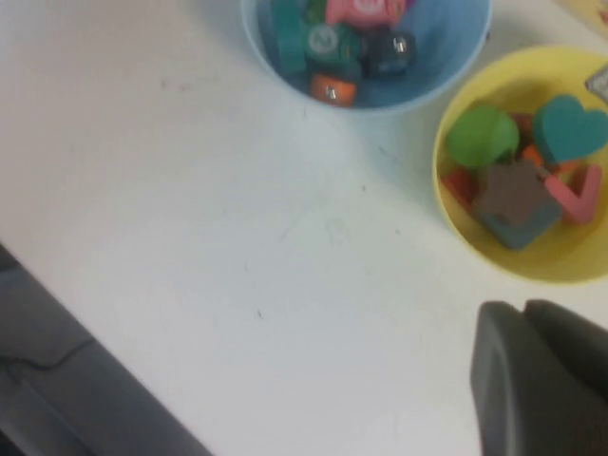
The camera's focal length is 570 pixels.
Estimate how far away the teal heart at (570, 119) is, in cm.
28.9
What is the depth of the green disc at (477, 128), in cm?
29.9
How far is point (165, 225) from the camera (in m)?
0.326
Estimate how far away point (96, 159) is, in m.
0.329
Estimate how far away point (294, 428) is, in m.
0.319
